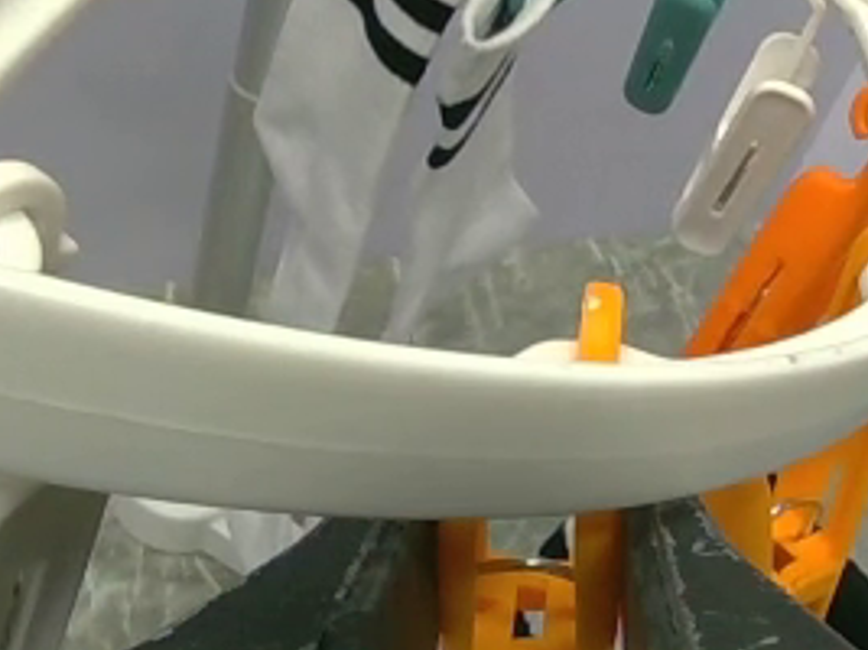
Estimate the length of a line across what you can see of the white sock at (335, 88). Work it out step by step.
Real size ~ 4.3 cm
Edge pixels: (274, 62), (399, 117)
Size in the image = sqrt((399 - 274)**2 + (117 - 62)**2) = 137 px
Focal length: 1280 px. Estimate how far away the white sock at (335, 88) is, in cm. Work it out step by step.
Distance = focal length * real size / size in the image = 1280 * 4.3 / 137 = 40.2 cm
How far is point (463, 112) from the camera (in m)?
0.371
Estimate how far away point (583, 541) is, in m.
0.128
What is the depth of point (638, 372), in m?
0.111
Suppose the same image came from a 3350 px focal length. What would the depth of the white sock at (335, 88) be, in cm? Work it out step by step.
Distance = focal length * real size / size in the image = 3350 * 4.3 / 137 = 105.1 cm
